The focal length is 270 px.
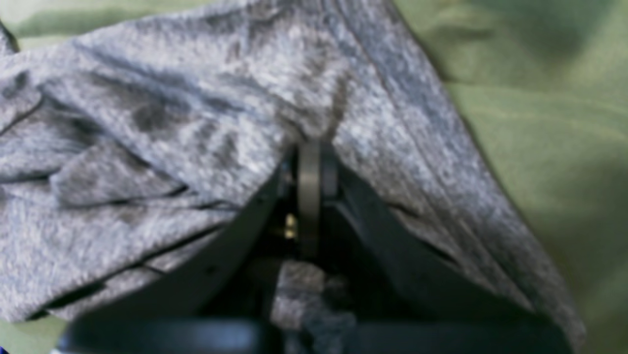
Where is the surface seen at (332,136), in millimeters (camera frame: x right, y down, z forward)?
(8, -17, 114)

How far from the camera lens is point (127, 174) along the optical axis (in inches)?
4.75

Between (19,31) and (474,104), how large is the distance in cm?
25.1

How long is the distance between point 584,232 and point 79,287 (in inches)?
8.61

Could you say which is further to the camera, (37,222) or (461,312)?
(37,222)

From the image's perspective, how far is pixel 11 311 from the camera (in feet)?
0.41

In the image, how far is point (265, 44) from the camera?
0.398ft

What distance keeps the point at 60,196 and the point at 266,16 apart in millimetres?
124

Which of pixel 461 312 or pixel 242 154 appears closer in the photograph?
pixel 461 312

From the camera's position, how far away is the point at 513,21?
0.12m

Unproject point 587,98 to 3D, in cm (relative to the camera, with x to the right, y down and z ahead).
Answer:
(11.4, -3.3, 11.1)

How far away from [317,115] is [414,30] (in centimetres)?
6.1

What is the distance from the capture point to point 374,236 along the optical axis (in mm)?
69

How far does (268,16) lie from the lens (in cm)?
12.4

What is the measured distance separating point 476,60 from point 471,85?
11mm

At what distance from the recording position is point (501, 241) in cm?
11.2

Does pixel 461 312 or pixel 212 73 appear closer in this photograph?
pixel 461 312

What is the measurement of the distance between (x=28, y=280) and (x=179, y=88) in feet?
0.37

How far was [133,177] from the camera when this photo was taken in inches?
4.76

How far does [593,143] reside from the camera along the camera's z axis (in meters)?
0.11

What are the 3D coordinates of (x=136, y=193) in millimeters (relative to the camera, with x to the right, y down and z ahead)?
(-82, 7, 123)
